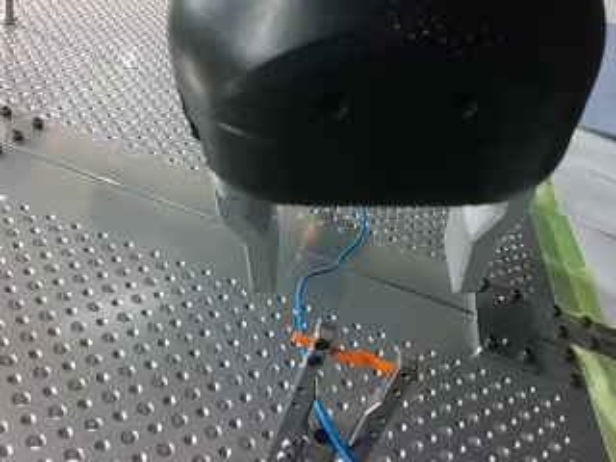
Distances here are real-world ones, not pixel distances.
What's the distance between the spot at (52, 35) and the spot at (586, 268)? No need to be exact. ~66 cm
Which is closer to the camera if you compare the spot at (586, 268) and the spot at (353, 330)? I'd say the spot at (353, 330).
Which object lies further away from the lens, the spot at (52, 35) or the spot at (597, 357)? My answer is the spot at (52, 35).
